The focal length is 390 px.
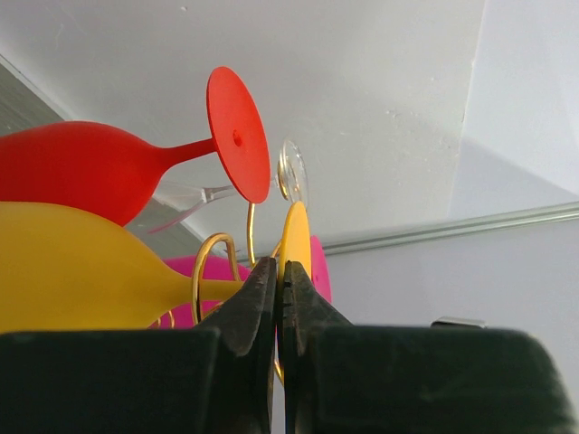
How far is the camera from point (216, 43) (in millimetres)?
497

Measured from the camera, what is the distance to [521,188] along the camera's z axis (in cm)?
84.3

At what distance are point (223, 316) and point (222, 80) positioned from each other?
0.475 feet

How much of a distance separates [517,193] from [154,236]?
30.30 inches

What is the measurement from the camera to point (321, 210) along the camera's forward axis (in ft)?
2.88

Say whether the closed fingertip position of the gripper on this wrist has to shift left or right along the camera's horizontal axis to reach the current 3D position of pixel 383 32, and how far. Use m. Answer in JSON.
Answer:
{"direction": "right", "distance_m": 0.126}

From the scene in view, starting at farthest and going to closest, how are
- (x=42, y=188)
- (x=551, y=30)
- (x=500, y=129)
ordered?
1. (x=500, y=129)
2. (x=551, y=30)
3. (x=42, y=188)

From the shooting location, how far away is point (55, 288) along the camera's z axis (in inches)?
6.00

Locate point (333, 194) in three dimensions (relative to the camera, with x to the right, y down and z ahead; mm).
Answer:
(92, -46, 826)

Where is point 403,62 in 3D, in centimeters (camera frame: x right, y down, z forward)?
(15.9, -21.6, 54.9)

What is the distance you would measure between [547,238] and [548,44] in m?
0.53

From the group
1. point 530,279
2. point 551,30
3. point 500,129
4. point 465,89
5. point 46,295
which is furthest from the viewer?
point 530,279

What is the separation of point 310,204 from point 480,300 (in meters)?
0.45

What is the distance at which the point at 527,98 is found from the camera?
0.62 m

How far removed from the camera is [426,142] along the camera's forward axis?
69.8 cm

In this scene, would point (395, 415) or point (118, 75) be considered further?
point (118, 75)

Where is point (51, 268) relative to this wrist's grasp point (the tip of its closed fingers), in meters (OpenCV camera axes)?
(-0.091, 0.002, 0.005)

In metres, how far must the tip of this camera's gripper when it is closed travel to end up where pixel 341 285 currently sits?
0.87

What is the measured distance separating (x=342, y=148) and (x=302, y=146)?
72 mm

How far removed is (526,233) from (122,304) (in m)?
0.99

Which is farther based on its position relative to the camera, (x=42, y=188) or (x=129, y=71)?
(x=129, y=71)

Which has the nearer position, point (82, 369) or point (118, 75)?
point (82, 369)

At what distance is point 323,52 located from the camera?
525 mm

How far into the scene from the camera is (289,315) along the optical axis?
0.300 feet

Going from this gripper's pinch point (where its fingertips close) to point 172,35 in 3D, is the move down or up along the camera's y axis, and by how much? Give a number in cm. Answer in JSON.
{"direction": "up", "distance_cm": 24.4}

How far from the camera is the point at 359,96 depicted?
1.951 ft

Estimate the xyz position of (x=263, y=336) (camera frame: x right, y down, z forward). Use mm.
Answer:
(-5, 25, 80)
